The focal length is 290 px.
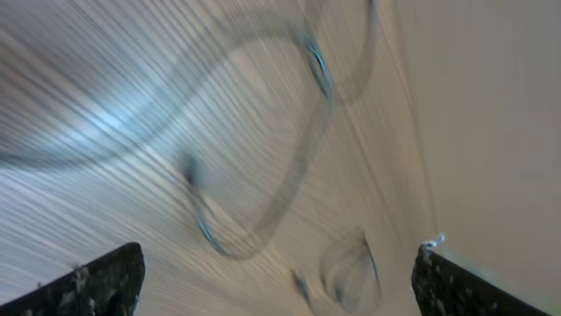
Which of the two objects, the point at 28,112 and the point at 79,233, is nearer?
the point at 28,112

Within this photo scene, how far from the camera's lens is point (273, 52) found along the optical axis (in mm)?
290

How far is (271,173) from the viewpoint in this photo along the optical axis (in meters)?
0.339

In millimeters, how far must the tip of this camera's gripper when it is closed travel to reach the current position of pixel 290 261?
347

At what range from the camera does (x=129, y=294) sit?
3.38 inches

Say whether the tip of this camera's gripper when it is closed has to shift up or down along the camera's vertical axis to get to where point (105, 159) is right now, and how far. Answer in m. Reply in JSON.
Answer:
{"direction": "up", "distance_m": 0.033}

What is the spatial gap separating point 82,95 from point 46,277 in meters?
0.135

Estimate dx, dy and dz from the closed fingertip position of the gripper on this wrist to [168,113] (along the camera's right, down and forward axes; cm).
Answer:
(-9.2, -7.1, 13.8)

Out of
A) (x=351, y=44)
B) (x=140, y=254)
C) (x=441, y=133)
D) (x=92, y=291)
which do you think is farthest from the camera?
(x=441, y=133)

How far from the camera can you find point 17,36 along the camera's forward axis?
16.0 centimetres

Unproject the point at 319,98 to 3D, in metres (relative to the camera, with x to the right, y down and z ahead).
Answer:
(0.048, -0.076, 0.362)

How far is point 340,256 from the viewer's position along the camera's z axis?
0.534 metres

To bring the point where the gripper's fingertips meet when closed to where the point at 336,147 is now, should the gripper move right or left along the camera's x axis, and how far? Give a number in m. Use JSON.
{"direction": "right", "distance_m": 0.081}

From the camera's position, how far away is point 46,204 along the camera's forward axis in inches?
7.56

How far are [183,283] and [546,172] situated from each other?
2.115ft

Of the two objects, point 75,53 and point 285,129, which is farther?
point 285,129

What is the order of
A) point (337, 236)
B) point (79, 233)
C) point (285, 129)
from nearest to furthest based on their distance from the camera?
point (79, 233)
point (285, 129)
point (337, 236)

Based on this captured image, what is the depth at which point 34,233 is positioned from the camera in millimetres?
192

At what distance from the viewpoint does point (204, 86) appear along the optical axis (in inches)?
9.78

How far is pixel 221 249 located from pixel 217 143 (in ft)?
0.407

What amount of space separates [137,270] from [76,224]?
159 millimetres

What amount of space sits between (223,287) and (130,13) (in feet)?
0.960

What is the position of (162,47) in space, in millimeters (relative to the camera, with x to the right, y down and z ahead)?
(-91, -84, 216)

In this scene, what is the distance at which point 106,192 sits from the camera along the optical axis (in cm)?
21.7

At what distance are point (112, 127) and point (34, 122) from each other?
0.143ft

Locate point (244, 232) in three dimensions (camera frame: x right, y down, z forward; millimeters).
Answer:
(-43, 86, 336)

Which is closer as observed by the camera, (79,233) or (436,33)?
(79,233)
